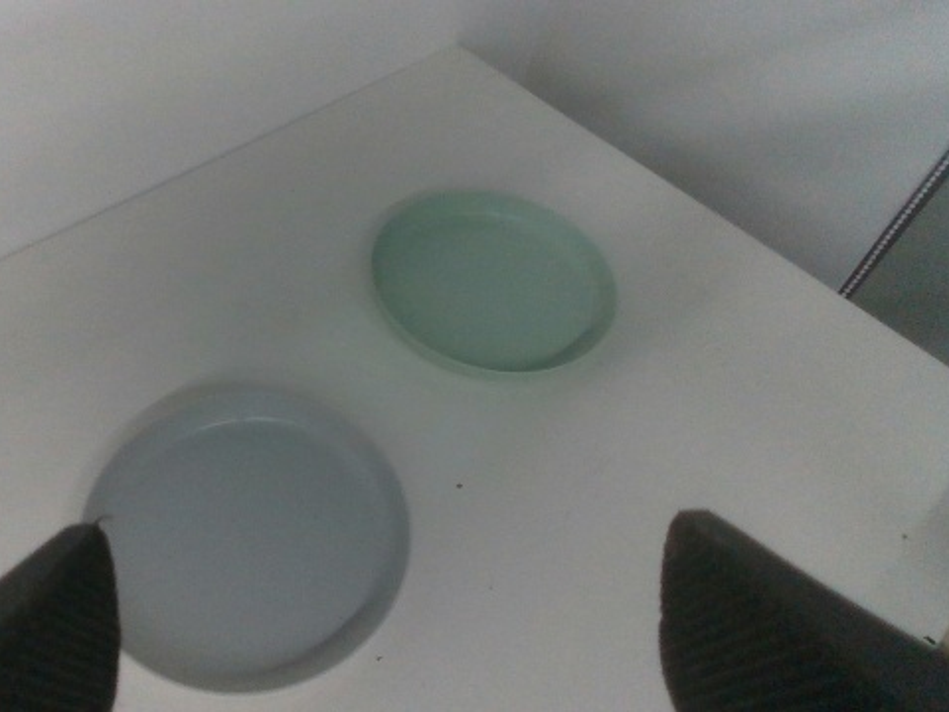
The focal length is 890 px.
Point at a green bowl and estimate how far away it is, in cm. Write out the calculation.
Location: (493, 277)
Edge pixels: (374, 241), (609, 320)
Apparent size = √((609 − 374)² + (320 − 241)²) = 248 px
Physical size ≈ 18.5 cm
Depth = focal length × physical size ÷ apparent size = 890 × 18.5 ÷ 248 = 66.4 cm
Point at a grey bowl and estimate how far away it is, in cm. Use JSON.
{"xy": [250, 534], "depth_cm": 52.7}
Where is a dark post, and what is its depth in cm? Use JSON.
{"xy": [922, 188], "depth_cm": 77.6}
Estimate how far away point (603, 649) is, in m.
0.510
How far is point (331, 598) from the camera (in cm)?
50.7
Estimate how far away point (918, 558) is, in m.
0.567
